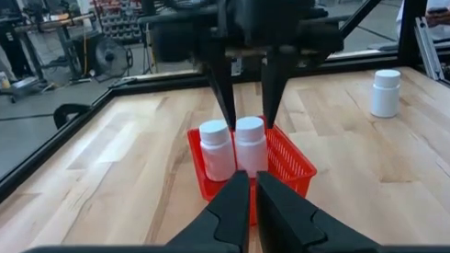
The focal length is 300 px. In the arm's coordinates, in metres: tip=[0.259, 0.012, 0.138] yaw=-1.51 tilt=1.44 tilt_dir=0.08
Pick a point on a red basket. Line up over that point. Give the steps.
Red basket: pixel (300, 170)
Spot straight below the gripper: below the picture
Gap right in the picture ≈ 0.055 m
Gap up in the picture ≈ 0.175 m
Picture right, in the arm's axes = (cos(yaw), sin(yaw)) = (cos(-1.51), sin(-1.51)) = (0.061, -0.998)
Picture up, in the arm's axes = (-sin(yaw), cos(yaw)) = (0.998, 0.061)
Move = gap right × picture right + gap up × picture up = 0.055 × (0.061, -0.998) + 0.175 × (0.998, 0.061) = (0.178, -0.044) m
Target = tip + move = (0.259, 0.012) + (0.178, -0.044) = (0.437, -0.032) m
Distance to move = √(0.178² + (-0.044)²) = 0.183 m
Lined up to begin with (within 0.02 m)? 0.183 ≥ 0.02, so no
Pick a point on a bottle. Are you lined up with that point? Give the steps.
Bottle: pixel (250, 137)
Spot straight below the gripper: below the picture
Gap right in the picture ≈ 0.006 m
Gap up in the picture ≈ 0.228 m
Picture right, in the arm's axes = (cos(yaw), sin(yaw)) = (cos(-1.51), sin(-1.51)) = (0.061, -0.998)
Picture up, in the arm's axes = (-sin(yaw), cos(yaw)) = (0.998, 0.061)
Move = gap right × picture right + gap up × picture up = 0.006 × (0.061, -0.998) + 0.228 × (0.998, 0.061) = (0.228, 0.008) m
Target = tip + move = (0.259, 0.012) + (0.228, 0.008) = (0.487, 0.020) m
Distance to move = √(0.228² + 0.008²) = 0.228 m
Lined up (within 0.02 m)? 0.228 ≥ 0.02, so no
